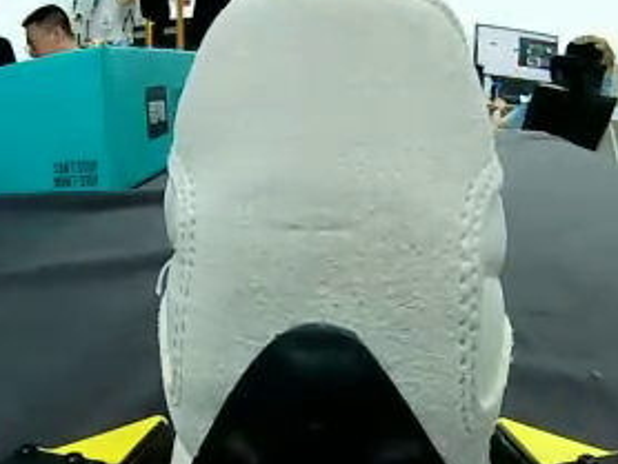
How far do you reckon point <347, 36> is from point <287, 163>? Use centimetres.

About 2.1 centimetres, straight-line.

How distant is point <387, 198> from point <25, 192>? Use centimetres.

approx 45.7 centimetres

Need depth of point <319, 331> from the camera. Use centimetres.

Roughly 6.5 centimetres from the viewpoint.

What's the spatial distance between point <56, 76> and point <394, 158>? Use centimetres.

41.0 centimetres or so.

What distance separates point <394, 158> from the camera? Use centimetres.

Looks like 6.5 centimetres.

